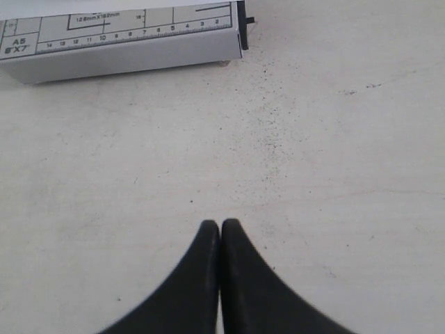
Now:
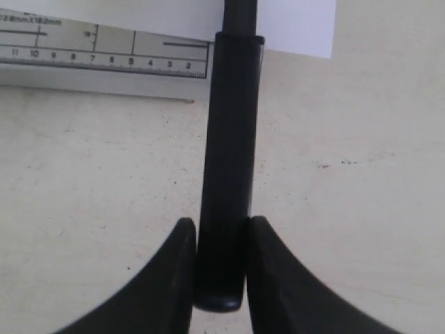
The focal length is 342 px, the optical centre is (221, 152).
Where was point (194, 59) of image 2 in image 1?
[220, 16]
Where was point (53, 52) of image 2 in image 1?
[116, 34]
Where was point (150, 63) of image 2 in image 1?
[187, 26]
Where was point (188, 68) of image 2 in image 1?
[216, 23]
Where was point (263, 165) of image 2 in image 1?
[295, 102]
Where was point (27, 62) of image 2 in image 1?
[98, 44]
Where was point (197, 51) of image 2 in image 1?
[222, 9]
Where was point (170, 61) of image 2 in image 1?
[202, 21]
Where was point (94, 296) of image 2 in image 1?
[164, 228]
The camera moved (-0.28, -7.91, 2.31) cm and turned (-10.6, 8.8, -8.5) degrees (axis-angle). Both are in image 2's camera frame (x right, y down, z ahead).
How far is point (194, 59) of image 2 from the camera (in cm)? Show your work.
In image 1: (220, 16)
Lens distortion: small
Without the rotation = (220, 16) rotated by (10.6, -8.8, 8.5) degrees = (192, -68)
Disparity in y = -68 - 59 = -127 px
Pixels from centre = -68 - 152 = -220 px
Depth = (focal length * move down - pixels from centre * move ahead) / disparity = (342 * (-7.91) - (-220) * 2.31) / (-127) = (-2705.22 - (-508.2)) / (-127) = -2197.02 / (-127) = 17.3 cm
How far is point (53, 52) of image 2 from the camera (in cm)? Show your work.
In image 1: (116, 34)
Lens distortion: small
Without the rotation = (116, 34) rotated by (10.6, -8.8, 8.5) degrees = (69, -74)
Disparity in y = -74 - 52 = -126 px
Pixels from centre = -74 - 152 = -226 px
Depth = (focal length * move down - pixels from centre * move ahead) / disparity = (342 * (-7.91) - (-226) * 2.31) / (-126) = (-2705.22 - (-522.06)) / (-126) = -2183.16 / (-126) = 17.3 cm
